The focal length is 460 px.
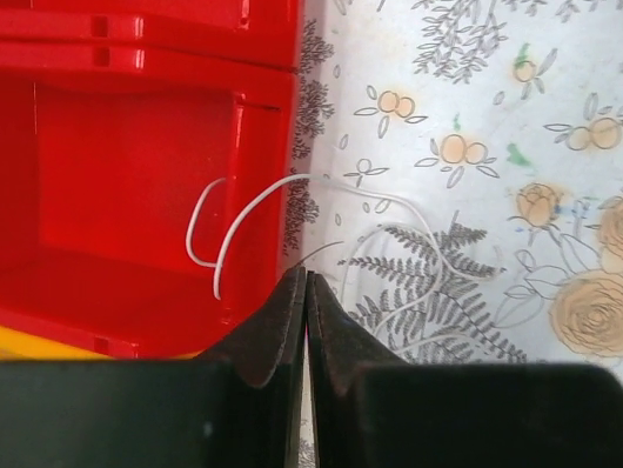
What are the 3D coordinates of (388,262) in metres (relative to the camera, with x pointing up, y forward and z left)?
(-0.014, 0.227, -0.038)

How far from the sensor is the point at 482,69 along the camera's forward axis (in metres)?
0.198

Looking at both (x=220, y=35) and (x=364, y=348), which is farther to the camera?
(x=220, y=35)

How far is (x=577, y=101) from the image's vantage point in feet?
0.624

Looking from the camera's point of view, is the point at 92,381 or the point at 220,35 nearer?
the point at 92,381

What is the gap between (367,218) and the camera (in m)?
0.226

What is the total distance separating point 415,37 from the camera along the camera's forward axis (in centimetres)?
20.3

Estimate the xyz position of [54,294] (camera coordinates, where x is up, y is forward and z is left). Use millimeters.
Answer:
(-28, 215, 121)

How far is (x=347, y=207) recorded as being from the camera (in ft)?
0.746

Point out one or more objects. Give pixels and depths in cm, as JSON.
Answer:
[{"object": "red bin", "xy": [143, 164], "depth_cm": 25.2}]

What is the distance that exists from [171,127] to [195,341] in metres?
0.117

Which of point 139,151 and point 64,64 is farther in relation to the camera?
point 139,151

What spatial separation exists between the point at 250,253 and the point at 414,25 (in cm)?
12.4

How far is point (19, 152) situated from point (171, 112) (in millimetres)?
95

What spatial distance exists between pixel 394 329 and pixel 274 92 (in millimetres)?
129

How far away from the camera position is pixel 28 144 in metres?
0.263

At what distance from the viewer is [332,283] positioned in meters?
0.238

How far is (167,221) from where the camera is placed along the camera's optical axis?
25.5 centimetres
